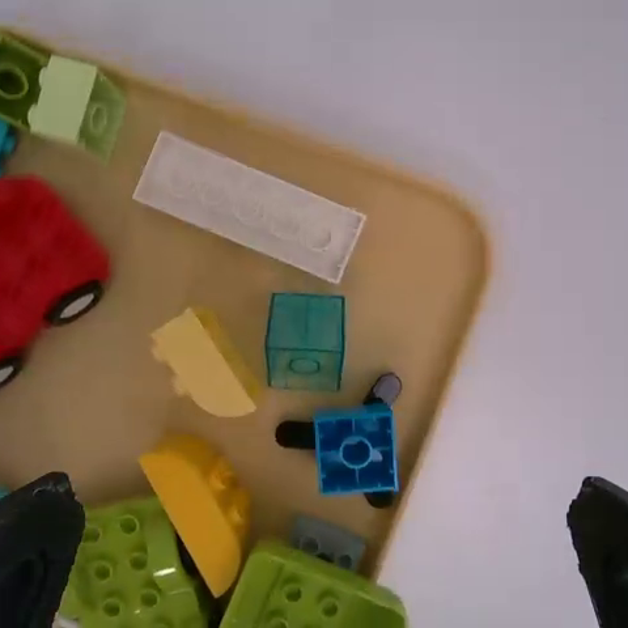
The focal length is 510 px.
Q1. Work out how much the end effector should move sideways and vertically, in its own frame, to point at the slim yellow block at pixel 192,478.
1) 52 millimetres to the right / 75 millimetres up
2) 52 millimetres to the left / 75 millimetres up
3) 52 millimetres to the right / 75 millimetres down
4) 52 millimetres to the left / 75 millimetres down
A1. 4) 52 millimetres to the left / 75 millimetres down

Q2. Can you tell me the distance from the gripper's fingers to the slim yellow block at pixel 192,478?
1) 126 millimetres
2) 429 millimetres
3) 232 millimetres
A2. 1) 126 millimetres

